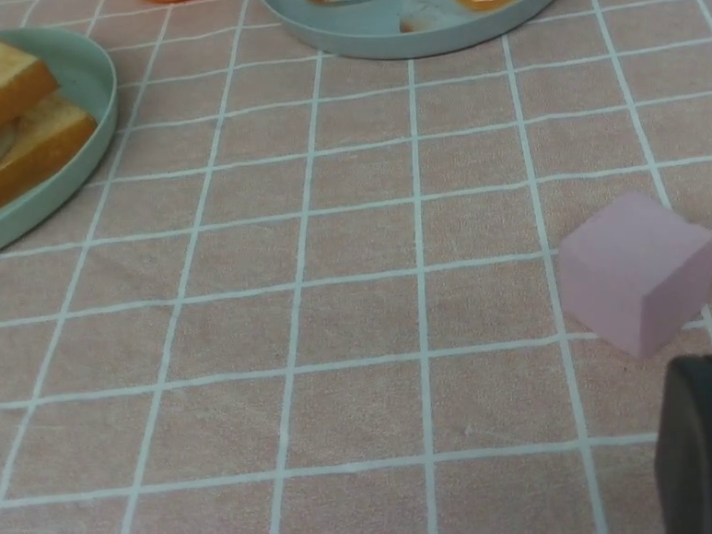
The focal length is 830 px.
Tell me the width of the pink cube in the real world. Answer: roughly 2.0 in
